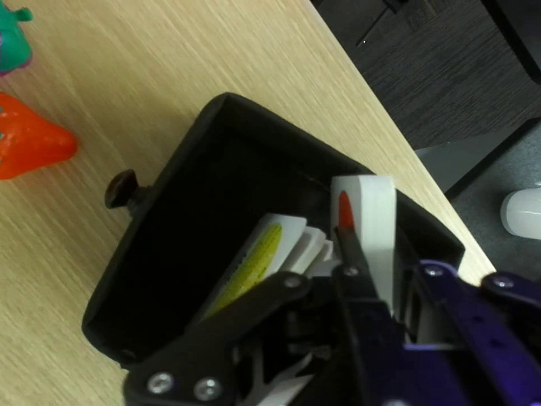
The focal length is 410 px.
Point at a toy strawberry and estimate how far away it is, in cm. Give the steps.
Position in the image: (17, 142)
Opposite edges: (1, 92), (27, 171)
Size in the image = √((27 - 1)² + (171 - 92)²) = 83 px
Physical size ≈ 4.1 cm
Distance from the camera = focal length × physical size / size in the image = 410 × 4.1 / 83 = 20.3 cm
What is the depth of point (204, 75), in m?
0.268
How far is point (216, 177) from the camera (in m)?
0.263
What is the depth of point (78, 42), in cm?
24.9
